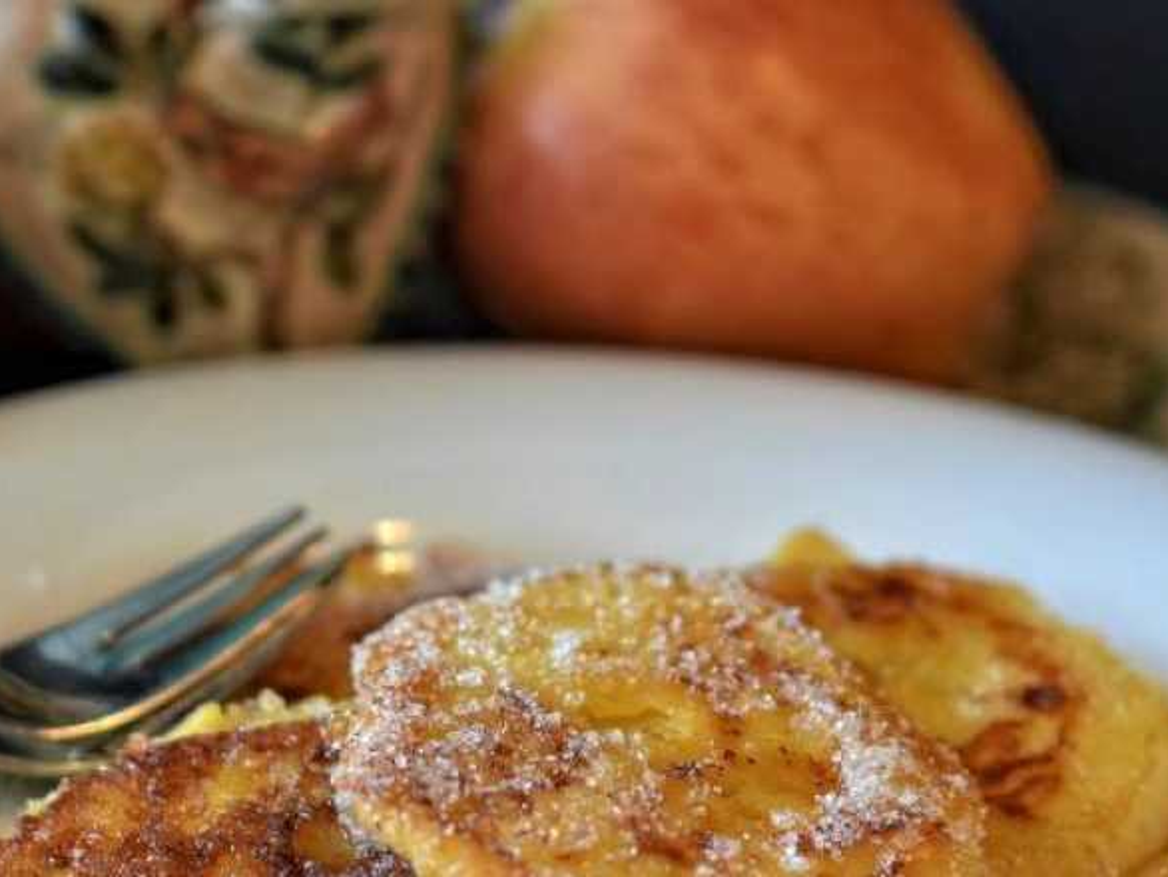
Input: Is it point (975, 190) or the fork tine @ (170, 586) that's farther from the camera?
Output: point (975, 190)
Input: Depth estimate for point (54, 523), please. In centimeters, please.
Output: 35.0 cm
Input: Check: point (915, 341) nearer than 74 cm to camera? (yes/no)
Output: yes
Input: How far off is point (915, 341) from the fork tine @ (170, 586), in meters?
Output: 0.140 m
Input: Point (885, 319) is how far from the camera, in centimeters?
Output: 41.3 cm
